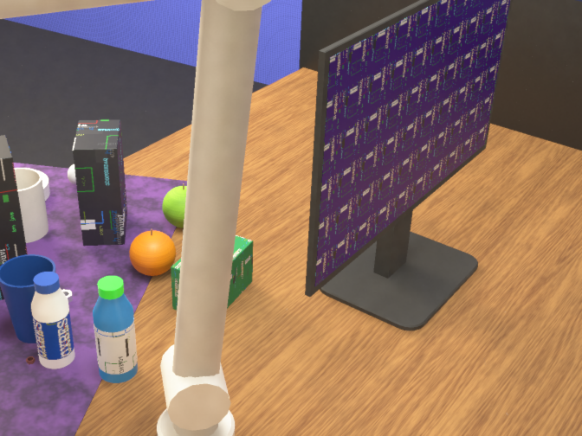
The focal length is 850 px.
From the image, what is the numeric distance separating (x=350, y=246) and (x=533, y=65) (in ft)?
2.488

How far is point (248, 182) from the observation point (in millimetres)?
1504

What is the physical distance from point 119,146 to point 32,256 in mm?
249

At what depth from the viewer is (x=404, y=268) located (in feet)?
4.202

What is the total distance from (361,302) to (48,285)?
436mm

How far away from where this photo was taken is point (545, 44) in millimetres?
1612

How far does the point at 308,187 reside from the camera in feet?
4.917

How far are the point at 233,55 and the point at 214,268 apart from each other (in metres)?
0.218

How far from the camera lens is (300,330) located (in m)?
1.163

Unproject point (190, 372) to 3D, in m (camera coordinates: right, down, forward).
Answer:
(-0.105, 0.162, 0.890)

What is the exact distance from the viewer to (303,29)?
1.926 meters

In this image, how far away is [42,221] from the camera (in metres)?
1.318

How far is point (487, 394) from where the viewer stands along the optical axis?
3.519 ft

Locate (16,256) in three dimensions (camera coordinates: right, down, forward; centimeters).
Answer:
(-38.0, 5.3, 116.5)

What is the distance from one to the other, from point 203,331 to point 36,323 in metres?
0.290

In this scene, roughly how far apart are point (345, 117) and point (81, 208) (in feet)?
1.662

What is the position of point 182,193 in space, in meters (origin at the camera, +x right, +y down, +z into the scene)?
(-0.172, -0.039, 1.337)

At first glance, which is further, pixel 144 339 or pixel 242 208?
pixel 242 208

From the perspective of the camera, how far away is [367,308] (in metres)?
1.195
